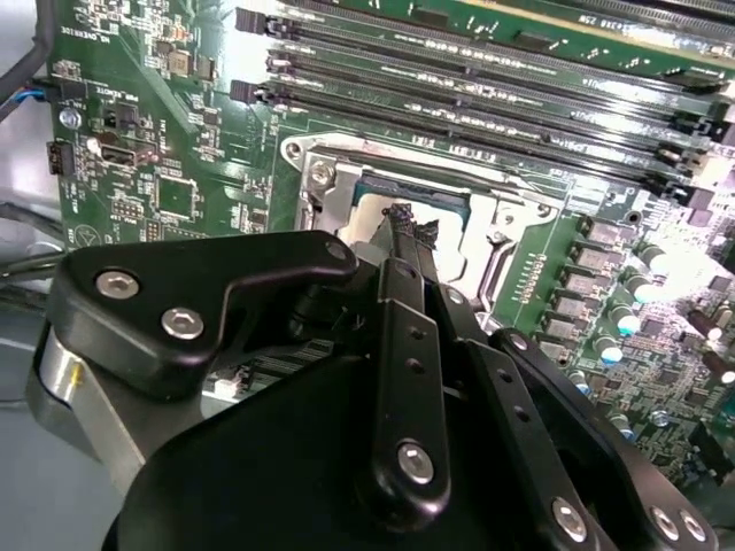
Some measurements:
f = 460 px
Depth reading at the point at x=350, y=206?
About 167 millimeters from the camera.
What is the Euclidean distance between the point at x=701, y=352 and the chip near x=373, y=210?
145 millimeters
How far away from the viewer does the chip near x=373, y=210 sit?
That's 167 millimeters.
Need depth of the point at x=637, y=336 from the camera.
It's roughly 183 millimeters from the lens.
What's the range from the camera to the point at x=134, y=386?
About 69 millimeters from the camera.
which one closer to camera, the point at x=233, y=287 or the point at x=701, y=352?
I'd say the point at x=233, y=287.
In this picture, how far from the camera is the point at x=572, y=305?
I'd estimate 173 millimeters.
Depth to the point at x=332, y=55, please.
149 millimeters from the camera.
